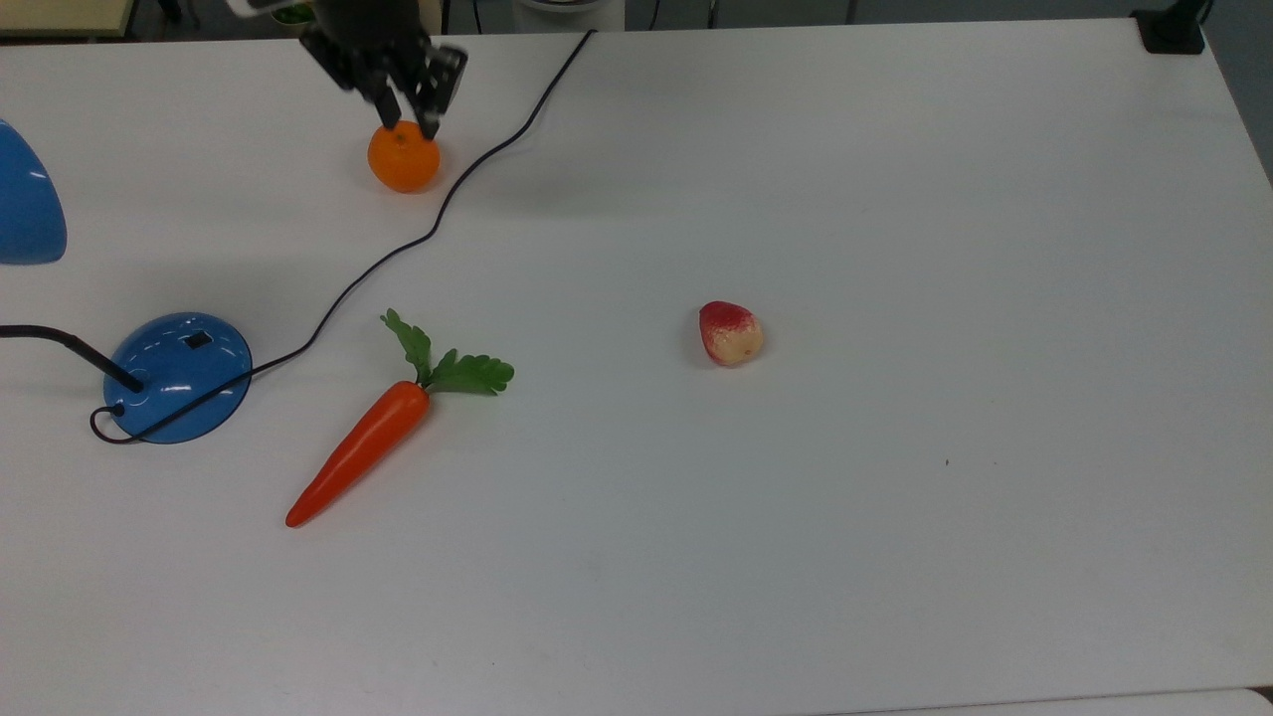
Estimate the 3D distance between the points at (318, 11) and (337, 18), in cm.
1.5
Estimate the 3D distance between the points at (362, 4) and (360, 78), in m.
0.11
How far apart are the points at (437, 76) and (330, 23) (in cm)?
8.8
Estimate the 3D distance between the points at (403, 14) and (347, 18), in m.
0.04
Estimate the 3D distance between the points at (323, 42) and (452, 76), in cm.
11.4
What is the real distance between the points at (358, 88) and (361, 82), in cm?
2.9
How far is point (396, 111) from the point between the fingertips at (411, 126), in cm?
1.8
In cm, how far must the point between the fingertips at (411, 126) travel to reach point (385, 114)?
2.7
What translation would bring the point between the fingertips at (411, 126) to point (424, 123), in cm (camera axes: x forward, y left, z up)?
-2.5, -1.7, -0.4
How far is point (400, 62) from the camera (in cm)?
68.7
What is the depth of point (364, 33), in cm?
63.5
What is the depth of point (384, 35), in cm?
64.2
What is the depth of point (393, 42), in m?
0.65
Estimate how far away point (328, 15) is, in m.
0.62
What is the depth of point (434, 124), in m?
0.76
